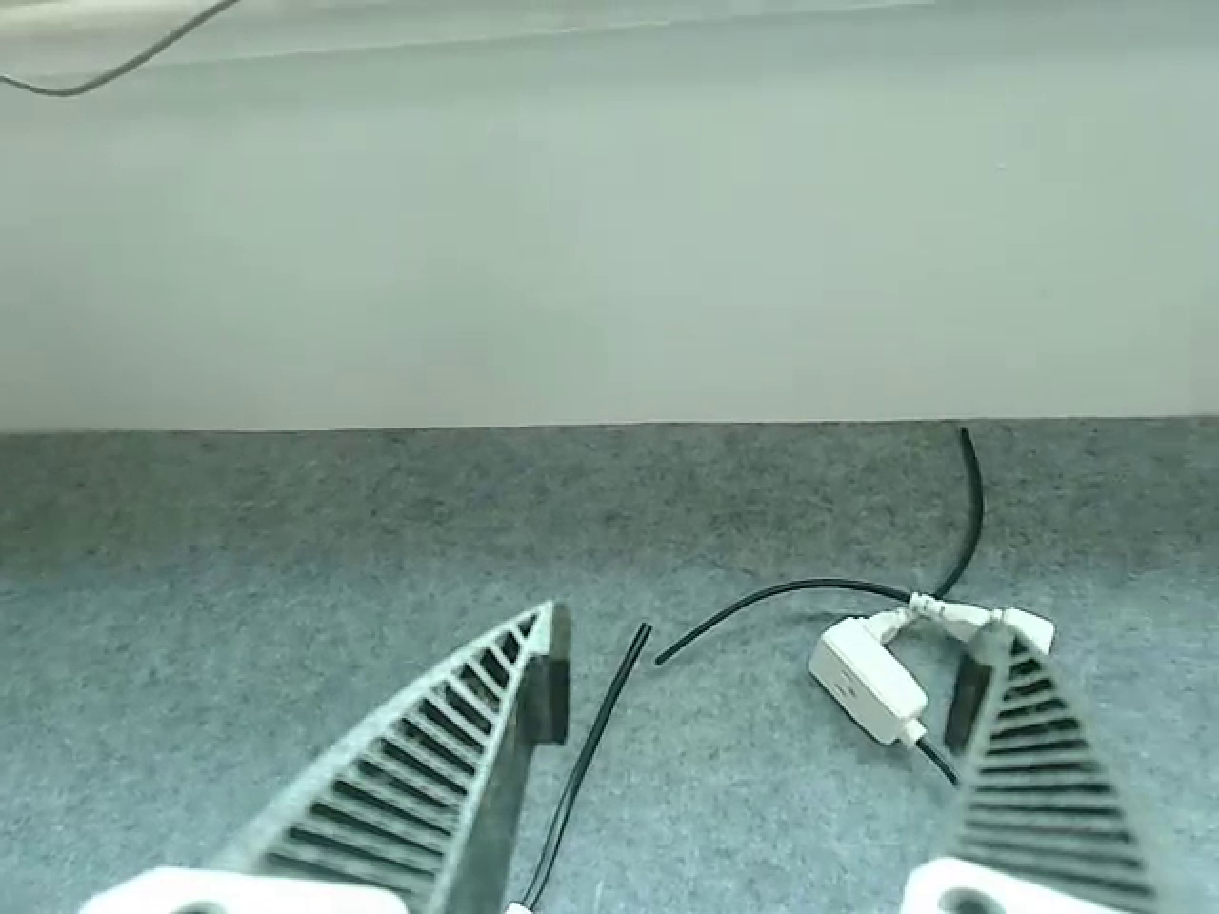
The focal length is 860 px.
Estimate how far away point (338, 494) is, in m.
0.494
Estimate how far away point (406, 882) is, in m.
0.080
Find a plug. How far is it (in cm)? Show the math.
Pixel: (852, 665)
Edge pixels: (824, 633), (921, 735)
Span in the image = √((921 − 824)² + (735 − 633)²) = 141 px
Real span ≈ 5.7 cm
Distance = focal length × real span / span in the image = 860 × 5.7 / 141 = 34.8 cm
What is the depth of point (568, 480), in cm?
48.4
